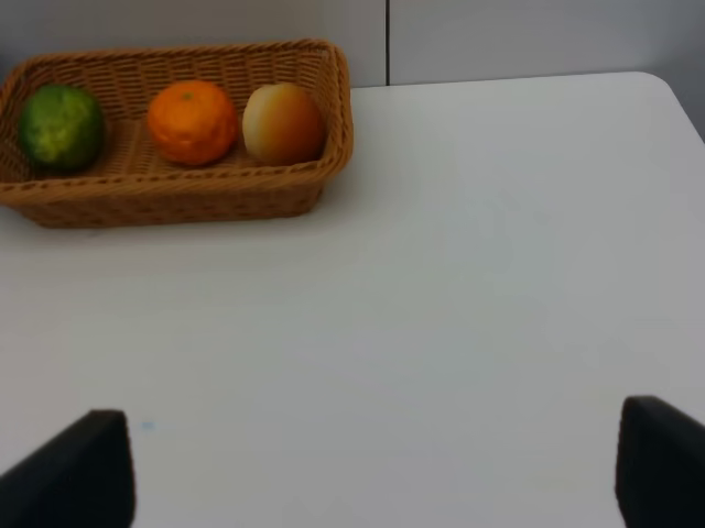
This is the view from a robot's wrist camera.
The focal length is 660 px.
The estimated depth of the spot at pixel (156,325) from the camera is 0.483 meters.
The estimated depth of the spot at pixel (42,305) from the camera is 0.503 meters.
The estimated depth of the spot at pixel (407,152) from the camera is 0.600 meters.
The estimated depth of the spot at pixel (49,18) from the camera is 0.602 meters.
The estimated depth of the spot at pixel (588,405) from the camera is 0.416 meters.
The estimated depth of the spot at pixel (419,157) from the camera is 0.593 meters.
